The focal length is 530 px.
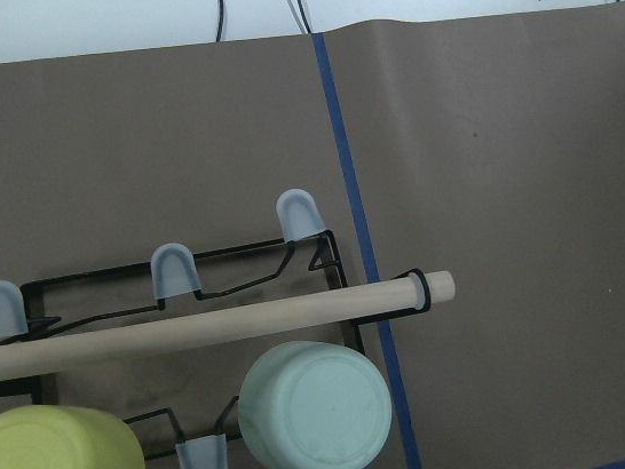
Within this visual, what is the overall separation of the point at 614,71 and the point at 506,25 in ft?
0.365

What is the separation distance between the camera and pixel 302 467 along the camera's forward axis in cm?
23.3

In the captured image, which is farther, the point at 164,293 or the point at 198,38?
the point at 198,38

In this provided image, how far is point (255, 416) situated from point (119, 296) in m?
0.184

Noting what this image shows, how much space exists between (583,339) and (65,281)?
0.405 metres

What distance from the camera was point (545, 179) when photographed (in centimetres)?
46.3

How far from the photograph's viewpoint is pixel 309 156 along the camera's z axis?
0.437m

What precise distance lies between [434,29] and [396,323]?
26.9cm

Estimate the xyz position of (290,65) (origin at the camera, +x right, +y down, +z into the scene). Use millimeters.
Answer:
(-19, -145, 454)

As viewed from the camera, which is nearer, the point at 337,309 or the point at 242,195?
the point at 337,309

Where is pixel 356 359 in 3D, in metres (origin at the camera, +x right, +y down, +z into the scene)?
(0.021, 0.058, 0.250)

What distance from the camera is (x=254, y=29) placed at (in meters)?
0.570

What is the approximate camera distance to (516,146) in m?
0.467

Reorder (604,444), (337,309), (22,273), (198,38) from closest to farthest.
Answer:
(337,309)
(22,273)
(604,444)
(198,38)

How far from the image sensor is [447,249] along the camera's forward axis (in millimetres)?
435

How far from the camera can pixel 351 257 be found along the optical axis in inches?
16.63

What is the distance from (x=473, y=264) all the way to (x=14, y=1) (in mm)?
522

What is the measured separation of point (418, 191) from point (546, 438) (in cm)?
21.5

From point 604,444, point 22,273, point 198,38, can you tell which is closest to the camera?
point 22,273

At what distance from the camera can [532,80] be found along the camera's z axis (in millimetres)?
484

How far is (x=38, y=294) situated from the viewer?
0.381 meters

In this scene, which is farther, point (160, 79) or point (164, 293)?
point (160, 79)

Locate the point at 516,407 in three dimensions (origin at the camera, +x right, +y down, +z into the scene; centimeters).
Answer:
(15.7, 13.4, 41.4)
